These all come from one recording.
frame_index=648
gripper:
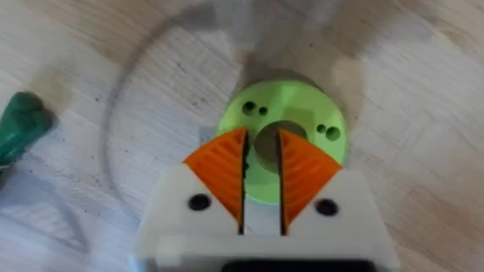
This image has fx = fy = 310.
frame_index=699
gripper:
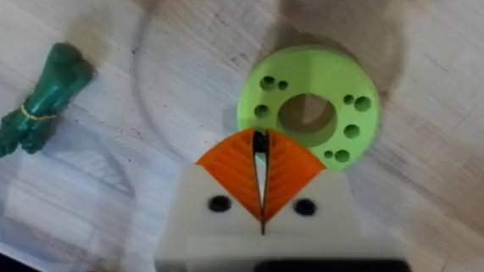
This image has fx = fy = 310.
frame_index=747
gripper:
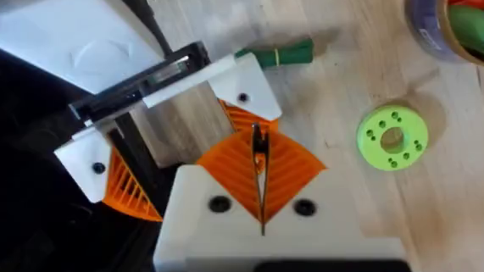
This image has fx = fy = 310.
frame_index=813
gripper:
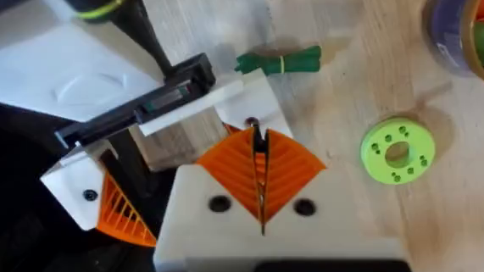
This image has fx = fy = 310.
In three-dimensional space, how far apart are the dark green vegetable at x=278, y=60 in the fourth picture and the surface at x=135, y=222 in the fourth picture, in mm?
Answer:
Around 219 millimetres
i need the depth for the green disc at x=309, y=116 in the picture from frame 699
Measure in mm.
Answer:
Around 207 millimetres
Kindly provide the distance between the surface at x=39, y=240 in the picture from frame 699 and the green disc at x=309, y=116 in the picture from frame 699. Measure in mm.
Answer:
Around 290 millimetres
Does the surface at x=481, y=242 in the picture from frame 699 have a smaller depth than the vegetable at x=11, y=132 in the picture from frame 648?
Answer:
No
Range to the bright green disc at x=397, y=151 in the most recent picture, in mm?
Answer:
Around 399 millimetres
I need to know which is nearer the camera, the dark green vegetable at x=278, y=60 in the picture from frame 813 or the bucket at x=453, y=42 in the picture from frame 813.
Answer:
The bucket
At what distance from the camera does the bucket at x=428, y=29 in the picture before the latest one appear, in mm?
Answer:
Around 317 millimetres
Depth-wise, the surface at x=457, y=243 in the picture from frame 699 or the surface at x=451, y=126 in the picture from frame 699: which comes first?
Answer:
The surface at x=451, y=126 in the picture from frame 699
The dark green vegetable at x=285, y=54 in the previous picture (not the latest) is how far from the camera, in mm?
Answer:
Around 369 millimetres
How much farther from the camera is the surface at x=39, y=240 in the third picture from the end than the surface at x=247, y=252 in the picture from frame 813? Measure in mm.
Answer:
204 millimetres
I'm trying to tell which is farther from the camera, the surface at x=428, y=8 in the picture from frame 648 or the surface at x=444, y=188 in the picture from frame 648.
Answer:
The surface at x=444, y=188 in the picture from frame 648
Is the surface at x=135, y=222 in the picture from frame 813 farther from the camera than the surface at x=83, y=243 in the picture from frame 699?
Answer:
No
